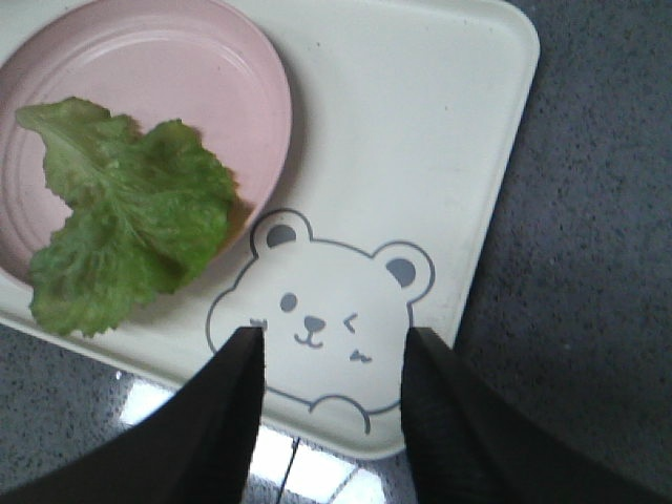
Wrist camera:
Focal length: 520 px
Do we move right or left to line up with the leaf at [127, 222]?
Left for the leaf at [127, 222].
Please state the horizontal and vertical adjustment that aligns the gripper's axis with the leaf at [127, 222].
Go 0.108 m left and 0.020 m down.
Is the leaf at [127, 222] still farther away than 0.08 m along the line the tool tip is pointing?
Yes
